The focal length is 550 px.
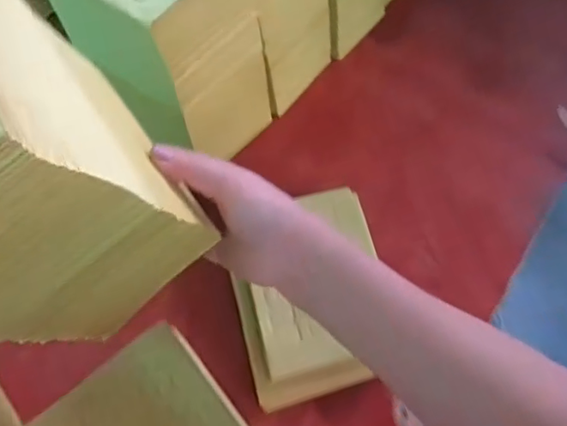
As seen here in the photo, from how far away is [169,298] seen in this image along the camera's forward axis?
0.530m

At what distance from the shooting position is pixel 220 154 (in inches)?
23.63

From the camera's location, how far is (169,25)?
1.421 ft

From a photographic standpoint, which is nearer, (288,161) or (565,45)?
(288,161)

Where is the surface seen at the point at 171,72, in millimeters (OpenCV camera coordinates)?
(-97, -123, 463)

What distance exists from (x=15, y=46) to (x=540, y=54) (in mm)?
638

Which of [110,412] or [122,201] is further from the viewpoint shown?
[110,412]

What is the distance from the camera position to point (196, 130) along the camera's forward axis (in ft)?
1.804

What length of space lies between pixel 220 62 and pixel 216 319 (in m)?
0.240

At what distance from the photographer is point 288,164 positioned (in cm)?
62.5

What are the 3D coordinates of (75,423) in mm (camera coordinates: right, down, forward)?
(-140, 139, 397)

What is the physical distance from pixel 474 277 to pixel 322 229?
0.783 feet

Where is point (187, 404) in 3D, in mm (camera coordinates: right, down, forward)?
(-66, 129, 402)

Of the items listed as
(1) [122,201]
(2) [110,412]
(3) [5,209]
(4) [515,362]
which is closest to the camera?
(3) [5,209]

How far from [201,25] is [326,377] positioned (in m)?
0.323

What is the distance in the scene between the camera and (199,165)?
0.360 m

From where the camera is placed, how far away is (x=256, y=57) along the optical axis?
55.3 cm

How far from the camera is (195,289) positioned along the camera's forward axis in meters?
0.530

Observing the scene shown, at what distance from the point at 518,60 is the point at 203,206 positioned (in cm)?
50.1

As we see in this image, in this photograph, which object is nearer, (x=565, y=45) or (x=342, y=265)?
(x=342, y=265)

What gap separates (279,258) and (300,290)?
2.8 cm

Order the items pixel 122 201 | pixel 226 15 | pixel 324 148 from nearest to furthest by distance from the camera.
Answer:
pixel 122 201 < pixel 226 15 < pixel 324 148

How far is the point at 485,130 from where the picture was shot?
63.8 cm
